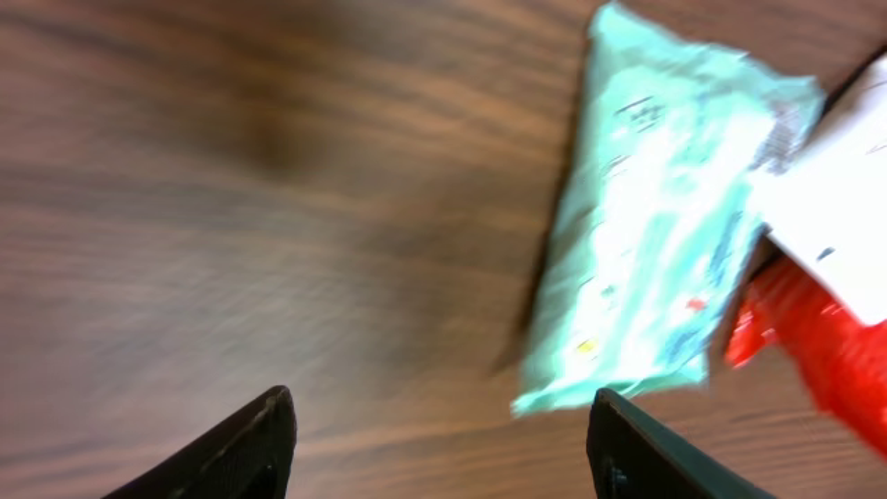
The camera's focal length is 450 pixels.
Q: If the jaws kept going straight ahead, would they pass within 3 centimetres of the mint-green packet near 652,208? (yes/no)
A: No
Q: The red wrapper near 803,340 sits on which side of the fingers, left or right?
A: right
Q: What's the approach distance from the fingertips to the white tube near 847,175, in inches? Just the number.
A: 3.1
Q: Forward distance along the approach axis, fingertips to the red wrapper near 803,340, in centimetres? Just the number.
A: 7.9
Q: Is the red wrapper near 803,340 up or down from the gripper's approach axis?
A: down
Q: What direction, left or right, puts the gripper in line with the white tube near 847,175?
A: right
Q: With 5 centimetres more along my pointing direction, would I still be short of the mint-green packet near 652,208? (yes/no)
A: Yes
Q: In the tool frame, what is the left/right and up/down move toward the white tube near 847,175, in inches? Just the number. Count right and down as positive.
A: (5.5, -1.2)
